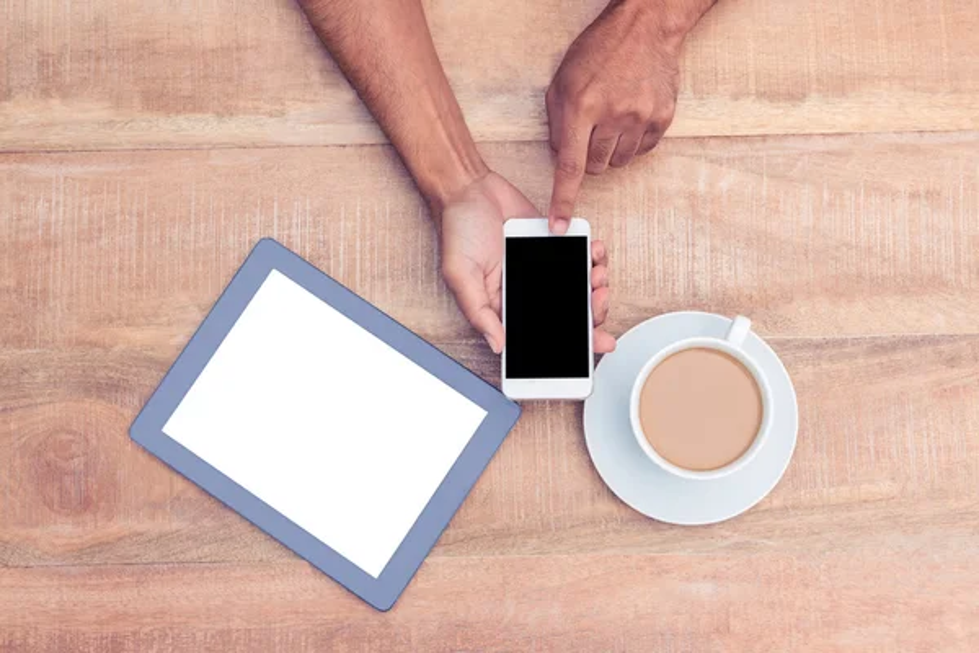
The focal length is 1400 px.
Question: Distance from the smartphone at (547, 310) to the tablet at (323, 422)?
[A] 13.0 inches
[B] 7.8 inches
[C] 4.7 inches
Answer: [B]

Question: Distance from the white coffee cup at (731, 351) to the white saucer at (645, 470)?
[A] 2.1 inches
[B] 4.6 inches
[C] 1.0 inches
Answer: [B]

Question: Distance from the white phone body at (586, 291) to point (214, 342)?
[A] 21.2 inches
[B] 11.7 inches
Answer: [B]

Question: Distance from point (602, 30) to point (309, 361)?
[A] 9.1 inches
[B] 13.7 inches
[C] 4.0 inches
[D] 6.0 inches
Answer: [B]

